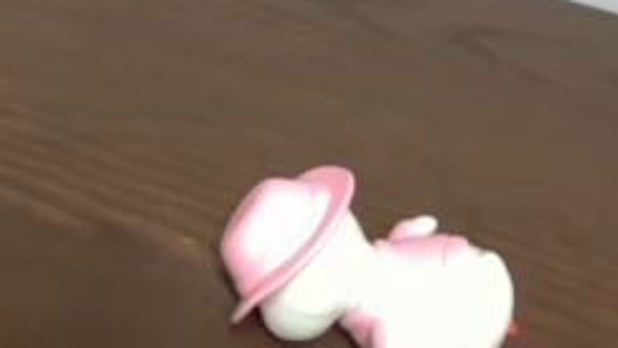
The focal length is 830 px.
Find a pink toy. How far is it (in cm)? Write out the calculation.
Location: (413, 290)
Edges: (231, 221), (501, 335)
Apparent size = √((501 - 231)² + (335 - 221)²) = 293 px
Physical size ≈ 10.1 cm
Distance from the camera = focal length · physical size / apparent size = 830 · 10.1 / 293 = 28.6 cm
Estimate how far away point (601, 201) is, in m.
0.416
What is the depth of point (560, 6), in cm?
59.6
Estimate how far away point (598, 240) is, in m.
0.392
